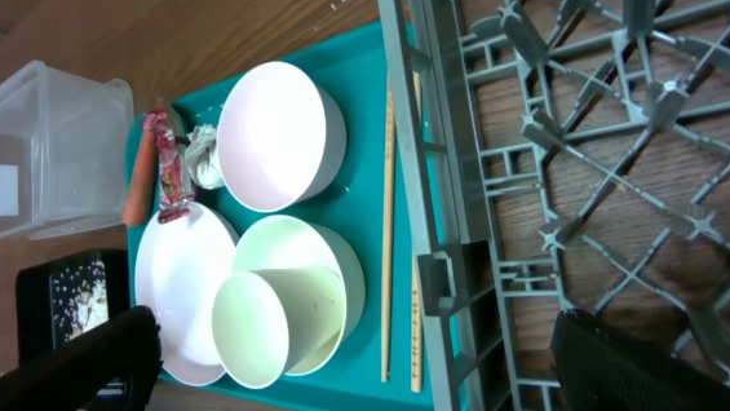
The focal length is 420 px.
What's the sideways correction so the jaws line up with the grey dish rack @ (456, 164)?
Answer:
That's 0.06 metres to the right.
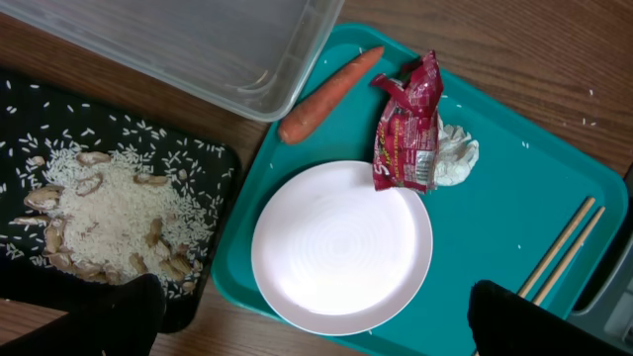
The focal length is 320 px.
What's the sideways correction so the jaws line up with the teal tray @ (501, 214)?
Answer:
That's 0.21 metres to the right.
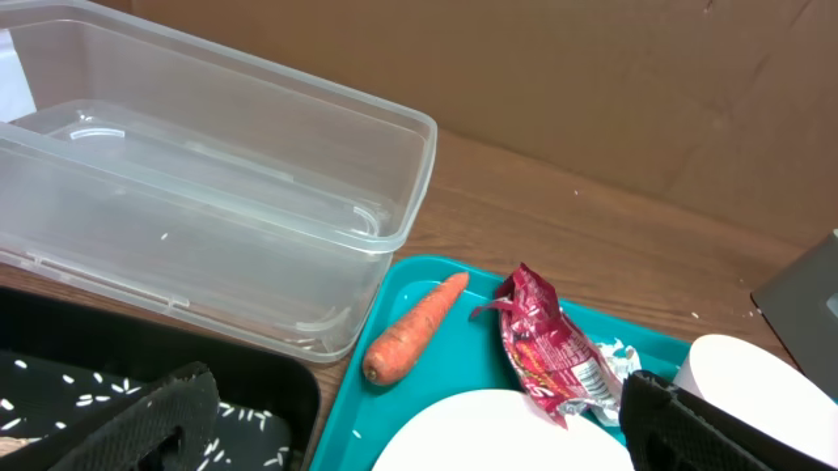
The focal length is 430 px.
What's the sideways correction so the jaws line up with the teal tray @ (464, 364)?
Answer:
That's 0.03 metres to the right.
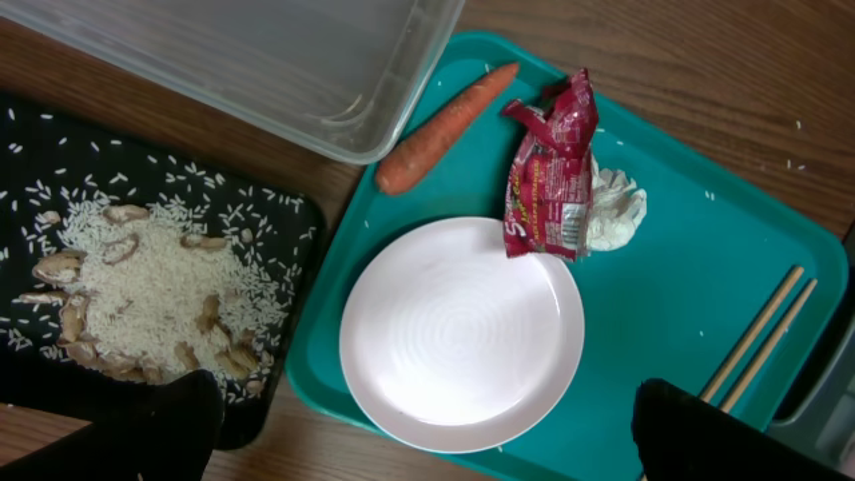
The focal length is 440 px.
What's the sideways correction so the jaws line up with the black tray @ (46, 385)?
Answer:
That's 0.27 metres to the left.
